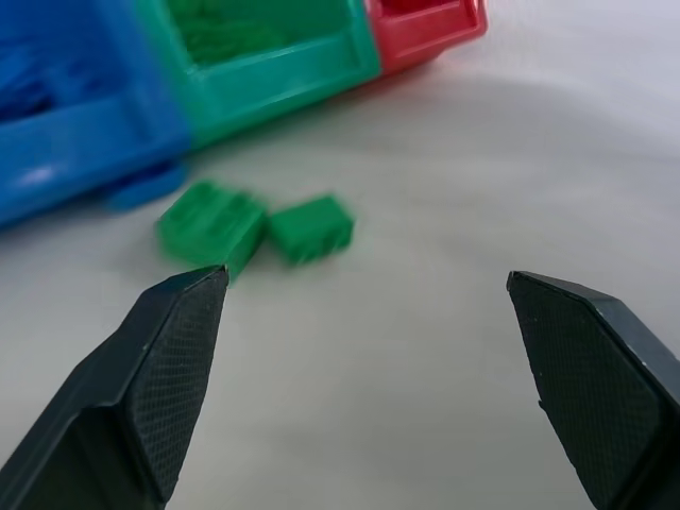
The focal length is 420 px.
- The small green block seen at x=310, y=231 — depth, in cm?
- 16.4 centimetres
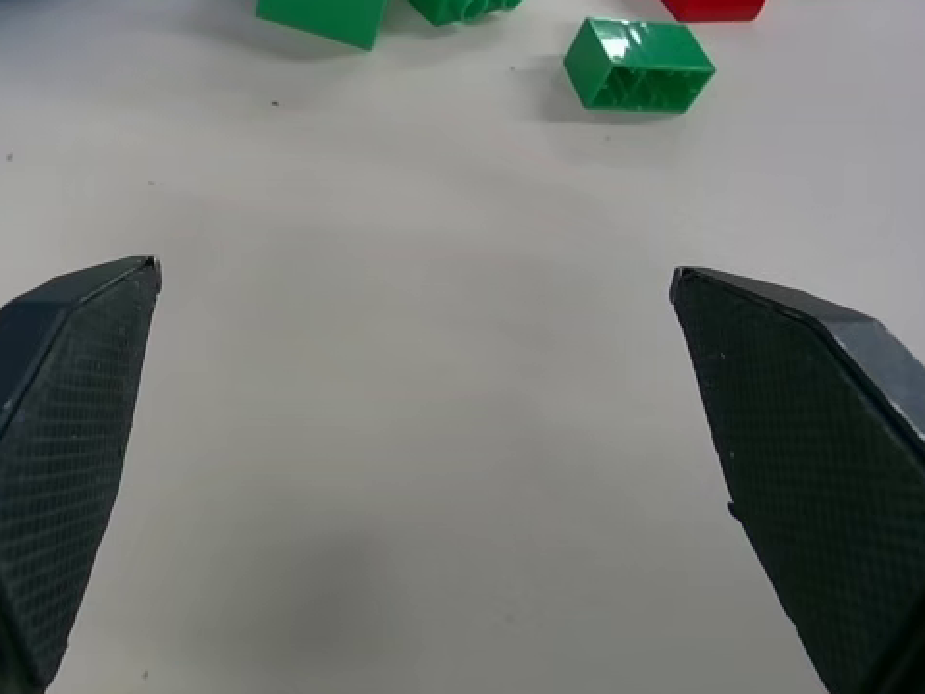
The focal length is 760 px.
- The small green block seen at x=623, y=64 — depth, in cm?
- 18.3 centimetres
